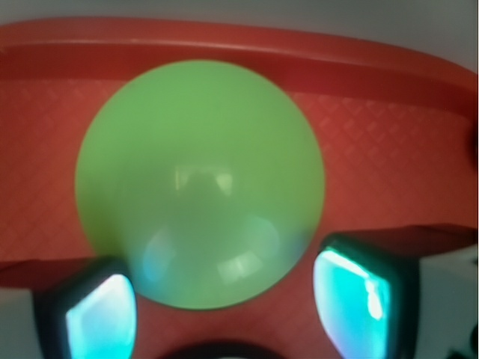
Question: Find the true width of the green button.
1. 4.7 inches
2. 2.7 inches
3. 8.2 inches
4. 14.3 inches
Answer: 2. 2.7 inches

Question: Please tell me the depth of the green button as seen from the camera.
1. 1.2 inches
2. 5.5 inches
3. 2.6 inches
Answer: 3. 2.6 inches

